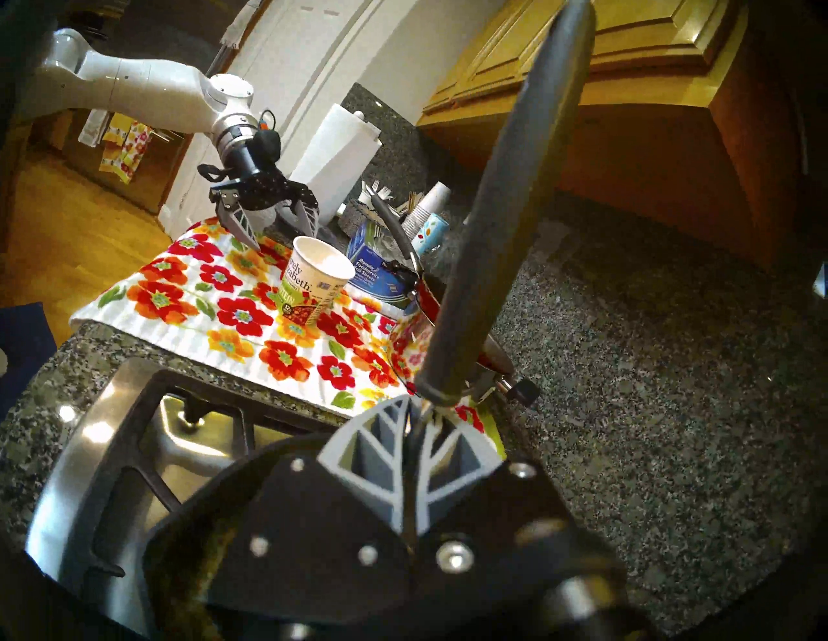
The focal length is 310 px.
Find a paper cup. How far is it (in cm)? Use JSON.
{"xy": [317, 270], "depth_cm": 37.8}
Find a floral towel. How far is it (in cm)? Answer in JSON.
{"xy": [202, 301], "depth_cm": 33.3}
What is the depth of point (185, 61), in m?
1.557
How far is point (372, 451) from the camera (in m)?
0.085
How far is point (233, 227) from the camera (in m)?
0.383
